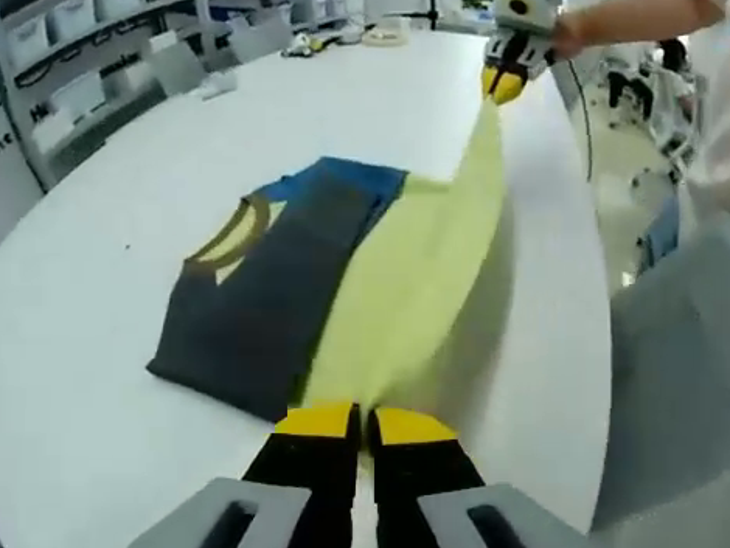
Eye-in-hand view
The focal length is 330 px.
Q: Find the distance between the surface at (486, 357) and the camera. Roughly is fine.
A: approx. 26 centimeters
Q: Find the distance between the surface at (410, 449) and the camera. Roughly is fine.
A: approx. 8 centimeters
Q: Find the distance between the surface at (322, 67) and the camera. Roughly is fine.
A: approx. 91 centimeters
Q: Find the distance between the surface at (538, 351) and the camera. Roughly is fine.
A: approx. 26 centimeters
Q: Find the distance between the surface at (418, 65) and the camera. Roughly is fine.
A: approx. 87 centimeters
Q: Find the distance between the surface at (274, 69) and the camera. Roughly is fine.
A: approx. 96 centimeters
